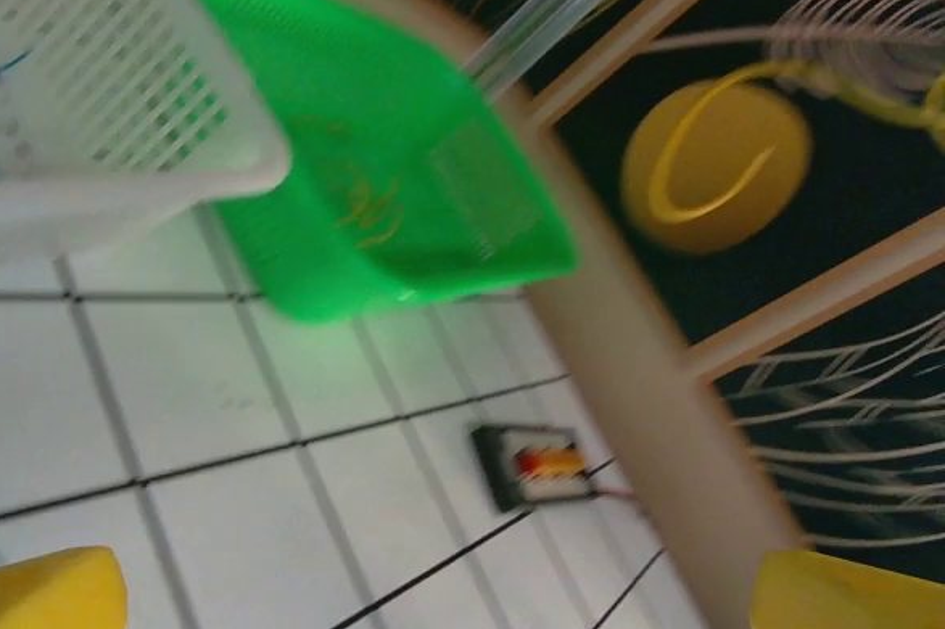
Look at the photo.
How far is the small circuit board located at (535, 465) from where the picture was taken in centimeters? Around 50.2cm.
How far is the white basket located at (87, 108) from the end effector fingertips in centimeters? Around 35.3cm.
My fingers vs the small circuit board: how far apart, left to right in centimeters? 8.2cm right.
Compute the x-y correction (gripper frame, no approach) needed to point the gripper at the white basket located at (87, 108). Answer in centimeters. 18.8cm left; 3.7cm up.
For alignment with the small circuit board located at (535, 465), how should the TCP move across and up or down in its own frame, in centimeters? 8.2cm right; 23.3cm down.
